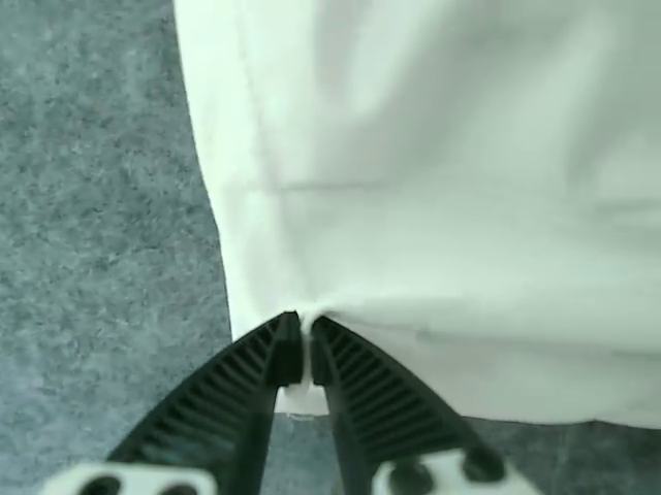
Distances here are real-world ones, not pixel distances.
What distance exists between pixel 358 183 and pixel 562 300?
6.1 centimetres

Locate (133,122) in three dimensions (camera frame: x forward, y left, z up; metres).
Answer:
(0.130, 0.054, 0.035)

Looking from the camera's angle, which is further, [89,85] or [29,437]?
[29,437]

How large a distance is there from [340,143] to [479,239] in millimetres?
45

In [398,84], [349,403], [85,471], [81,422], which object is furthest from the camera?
[81,422]

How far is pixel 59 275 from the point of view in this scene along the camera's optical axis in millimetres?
143

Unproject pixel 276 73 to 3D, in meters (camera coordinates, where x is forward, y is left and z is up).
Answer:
(0.121, 0.014, 0.045)

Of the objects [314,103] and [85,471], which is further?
[314,103]

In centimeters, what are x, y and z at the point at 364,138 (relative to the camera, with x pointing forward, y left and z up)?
(12.3, -0.9, 2.9)

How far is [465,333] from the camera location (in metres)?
0.128

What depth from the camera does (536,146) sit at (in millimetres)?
120

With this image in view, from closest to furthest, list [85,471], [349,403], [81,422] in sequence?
[85,471]
[349,403]
[81,422]

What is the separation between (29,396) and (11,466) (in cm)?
3.1

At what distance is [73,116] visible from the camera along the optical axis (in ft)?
0.428

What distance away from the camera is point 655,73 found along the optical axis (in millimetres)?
113

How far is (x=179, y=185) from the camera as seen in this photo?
0.133 m

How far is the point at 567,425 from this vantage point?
0.141m

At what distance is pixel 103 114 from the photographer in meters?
0.130

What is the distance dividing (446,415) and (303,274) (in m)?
0.058

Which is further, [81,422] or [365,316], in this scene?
[81,422]

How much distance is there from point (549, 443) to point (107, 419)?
141mm

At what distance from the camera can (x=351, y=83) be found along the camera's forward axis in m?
0.120

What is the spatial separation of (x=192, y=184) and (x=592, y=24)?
0.110 m
